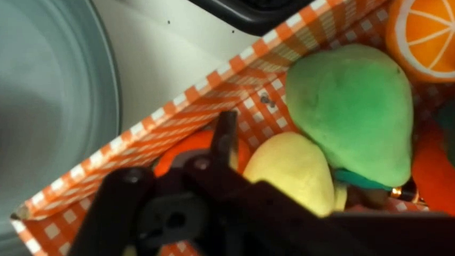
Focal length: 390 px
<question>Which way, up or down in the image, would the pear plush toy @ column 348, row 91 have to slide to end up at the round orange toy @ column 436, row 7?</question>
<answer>up</answer>
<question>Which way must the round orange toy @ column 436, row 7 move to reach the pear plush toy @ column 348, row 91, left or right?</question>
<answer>left</answer>
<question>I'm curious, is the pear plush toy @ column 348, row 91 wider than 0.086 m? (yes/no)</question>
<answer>No.</answer>
